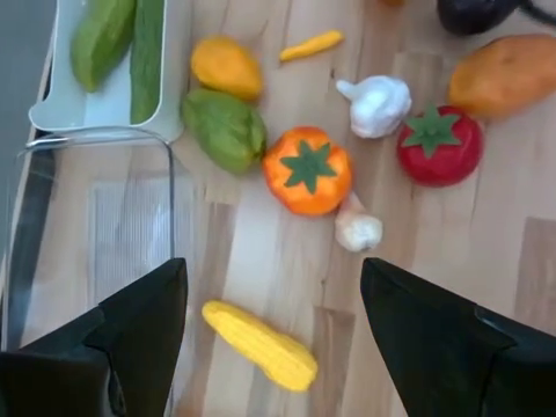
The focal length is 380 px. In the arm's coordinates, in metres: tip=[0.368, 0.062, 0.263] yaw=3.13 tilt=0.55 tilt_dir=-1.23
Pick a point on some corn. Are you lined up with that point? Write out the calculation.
Corn: pixel (260, 343)
Where the gripper would land: (307, 276)
Offset right in the picture ≈ -0.042 m
Offset up in the picture ≈ -0.060 m
Picture right, in the arm's axes = (cos(yaw), sin(yaw)) = (cos(3.13), sin(3.13)) = (-1.000, 0.012)
Picture up, in the arm's axes = (-sin(yaw), cos(yaw)) = (-0.012, -1.000)
Move = offset right × picture right + offset up × picture up = -0.042 × (-1.000, 0.012) + (-0.060) × (-0.012, -1.000) = (0.043, 0.059) m
Target = tip + move = (0.368, 0.062) + (0.043, 0.059) = (0.411, 0.121) m
Length of the move = √(0.043² + 0.059²) = 0.073 m
Lined up (within 0.02 m)? 0.073 ≥ 0.02, so no
